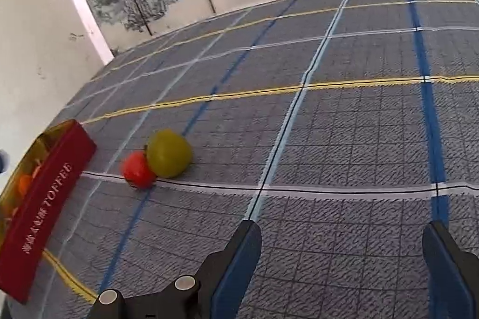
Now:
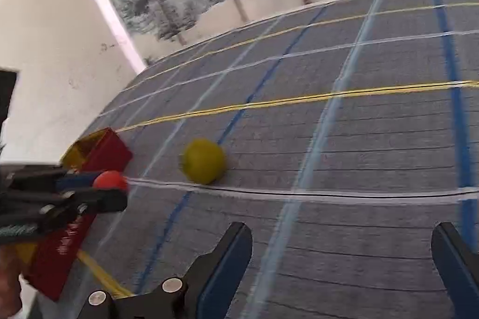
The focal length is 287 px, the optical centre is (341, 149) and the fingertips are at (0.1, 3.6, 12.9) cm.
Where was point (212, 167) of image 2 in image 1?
[177, 161]
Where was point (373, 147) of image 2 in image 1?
[342, 141]
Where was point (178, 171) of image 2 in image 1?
[142, 165]
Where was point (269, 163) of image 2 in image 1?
[234, 156]
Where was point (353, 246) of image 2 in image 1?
[322, 244]
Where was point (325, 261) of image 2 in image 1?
[293, 260]
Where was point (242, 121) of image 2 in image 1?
[206, 113]
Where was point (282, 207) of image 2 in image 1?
[247, 202]
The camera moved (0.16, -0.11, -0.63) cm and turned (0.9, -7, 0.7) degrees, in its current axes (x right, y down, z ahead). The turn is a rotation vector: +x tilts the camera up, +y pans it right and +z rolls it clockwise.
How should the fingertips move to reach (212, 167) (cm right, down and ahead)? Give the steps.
Same point in image 1: (177, 161)
Lens distortion: too large to triangulate
Estimated depth ≈ 20.1 cm
Right of the camera ≈ -9.7 cm
Down from the camera ≈ 1.4 cm
Offset = (right, down, depth) − fingertips = (-9.7, 1.4, 20.1) − (0.1, 3.6, 12.9) = (-9.8, -2.2, 7.2) cm
Would the fingertips close on that exact spot? no
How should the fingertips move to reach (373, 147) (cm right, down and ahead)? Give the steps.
Same point in image 1: (342, 141)
Lens distortion: small
Without the rotation = (342, 141) rotated by (-0.9, 7, -0.7) degrees = (377, 145)
Parallax in x = 377 − 373 = 4 px, too small to triangulate
Estimated depth ≈ 19.1 cm
Right of the camera = (x − centre x) × depth ÷ focal length = (373 − 341) × 19.1 ÷ 287 = 2.1 cm
Down from the camera = (y − centre y) × depth ÷ focal length = (147 − 149) × 19.1 ÷ 287 = -0.1 cm
Offset = (right, down, depth) − fingertips = (2.1, -0.1, 19.1) − (0.1, 3.6, 12.9) = (2.0, -3.7, 6.2) cm
Would the fingertips close on that exact spot? no
